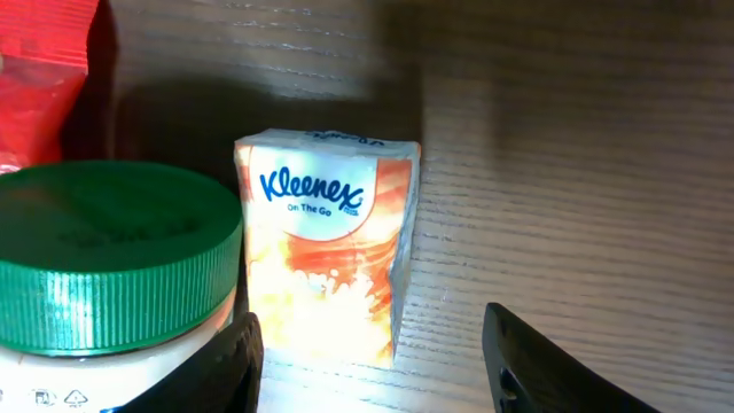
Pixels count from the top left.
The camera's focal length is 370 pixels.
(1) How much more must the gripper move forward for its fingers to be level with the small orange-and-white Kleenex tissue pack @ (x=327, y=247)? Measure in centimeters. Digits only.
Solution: 2.0
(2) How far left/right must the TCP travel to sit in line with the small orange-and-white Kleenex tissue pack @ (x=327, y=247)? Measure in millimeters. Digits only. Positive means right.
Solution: -10
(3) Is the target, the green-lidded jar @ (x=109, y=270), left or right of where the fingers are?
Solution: left
